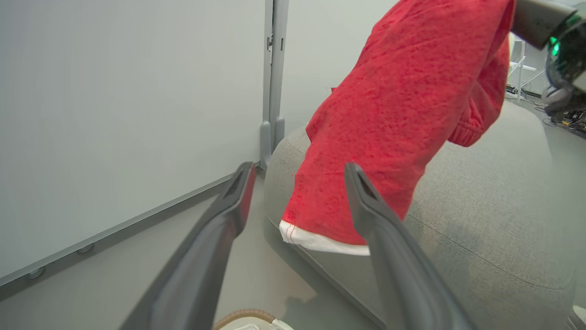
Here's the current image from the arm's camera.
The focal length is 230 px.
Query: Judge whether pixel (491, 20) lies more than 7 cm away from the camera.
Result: yes
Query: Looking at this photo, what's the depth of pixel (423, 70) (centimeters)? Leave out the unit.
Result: 15.1
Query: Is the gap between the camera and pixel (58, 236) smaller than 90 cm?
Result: yes
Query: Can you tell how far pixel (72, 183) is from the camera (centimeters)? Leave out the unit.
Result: 43.8
